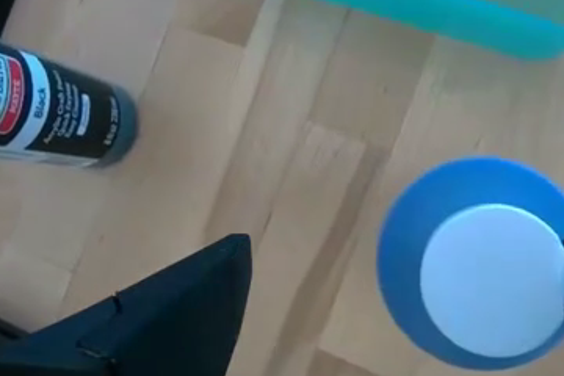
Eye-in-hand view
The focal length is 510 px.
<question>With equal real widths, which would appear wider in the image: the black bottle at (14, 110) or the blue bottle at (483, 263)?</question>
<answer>The blue bottle.</answer>
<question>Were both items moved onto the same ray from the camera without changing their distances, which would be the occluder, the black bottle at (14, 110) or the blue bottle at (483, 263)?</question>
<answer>The blue bottle.</answer>
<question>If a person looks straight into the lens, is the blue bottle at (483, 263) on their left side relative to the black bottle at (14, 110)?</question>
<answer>Yes.</answer>
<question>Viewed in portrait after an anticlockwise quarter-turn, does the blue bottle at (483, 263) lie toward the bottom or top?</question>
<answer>Top.</answer>
